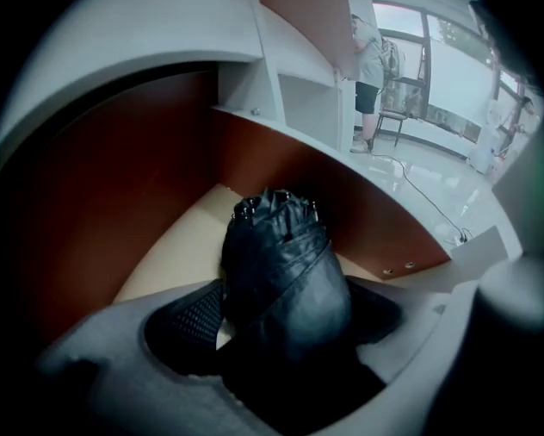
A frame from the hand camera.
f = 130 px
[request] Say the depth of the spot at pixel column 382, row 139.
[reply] about 146.0 cm
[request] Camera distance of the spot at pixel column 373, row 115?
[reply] about 92.1 cm
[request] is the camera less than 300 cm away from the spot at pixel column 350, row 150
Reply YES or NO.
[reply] YES
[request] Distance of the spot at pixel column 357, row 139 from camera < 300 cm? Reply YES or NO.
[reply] YES
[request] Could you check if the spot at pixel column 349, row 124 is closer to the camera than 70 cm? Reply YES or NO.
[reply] NO
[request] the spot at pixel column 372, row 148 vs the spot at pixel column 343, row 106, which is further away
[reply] the spot at pixel column 372, row 148
